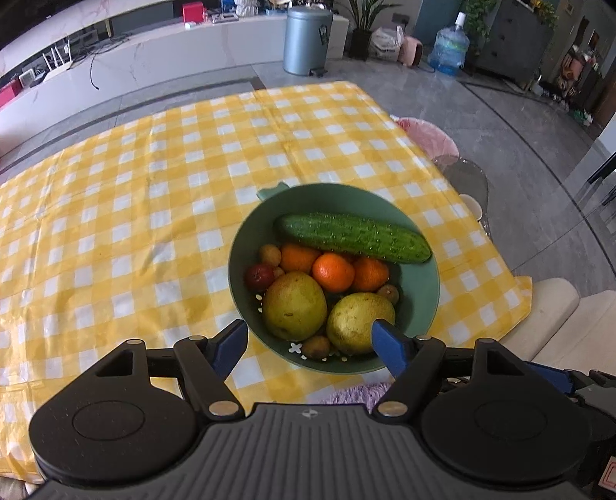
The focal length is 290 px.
In a horizontally flipped copy of this image, which side of the cucumber would the red cherry tomato near 260,275 be on, right or left?
Right.

Suppose the cucumber was accidentally set down in the red cherry tomato near 260,275's spot. To return it, should it go right or left in this view?
Right.

